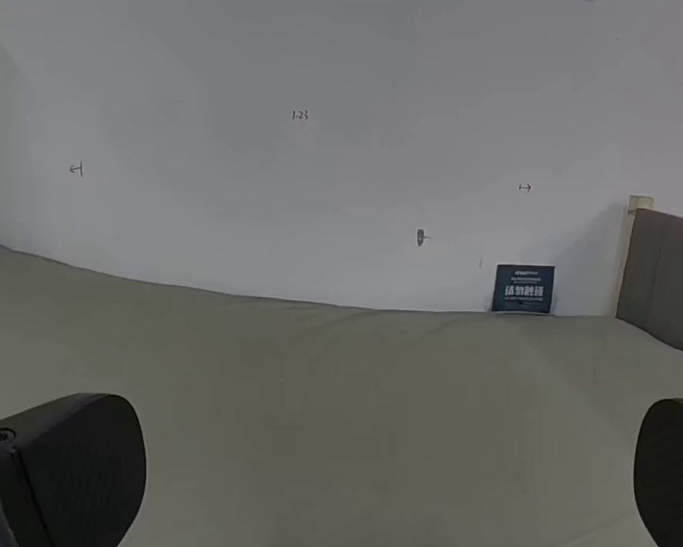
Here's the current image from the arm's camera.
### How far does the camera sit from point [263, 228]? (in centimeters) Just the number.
112.2

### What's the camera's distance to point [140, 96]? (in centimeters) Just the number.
103.9

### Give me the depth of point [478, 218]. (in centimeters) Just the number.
110.5

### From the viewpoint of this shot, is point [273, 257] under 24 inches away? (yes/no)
No

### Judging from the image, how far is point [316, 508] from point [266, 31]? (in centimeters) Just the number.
102.1

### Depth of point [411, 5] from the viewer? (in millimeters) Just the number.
955

